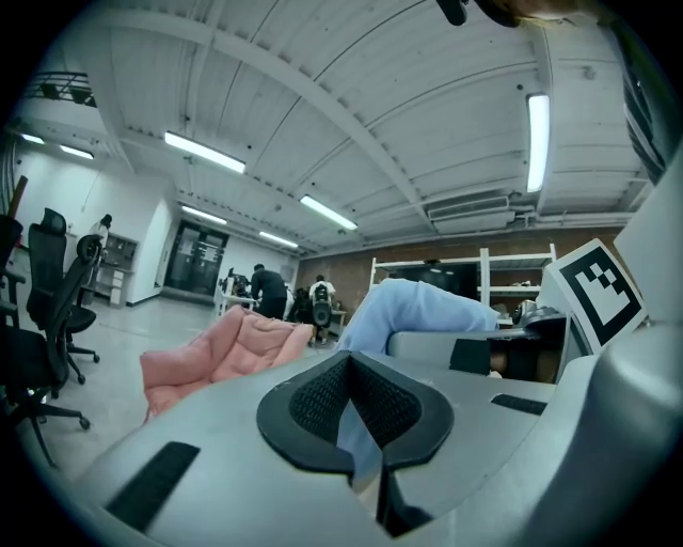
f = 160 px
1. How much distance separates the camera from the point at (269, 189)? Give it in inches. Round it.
about 108 in
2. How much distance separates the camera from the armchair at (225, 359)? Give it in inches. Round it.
about 30 in
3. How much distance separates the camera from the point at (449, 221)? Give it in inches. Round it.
about 96 in
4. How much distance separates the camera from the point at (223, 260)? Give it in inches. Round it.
about 180 in
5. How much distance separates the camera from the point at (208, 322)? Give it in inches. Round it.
about 112 in
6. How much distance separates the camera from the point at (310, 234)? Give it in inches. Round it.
about 196 in
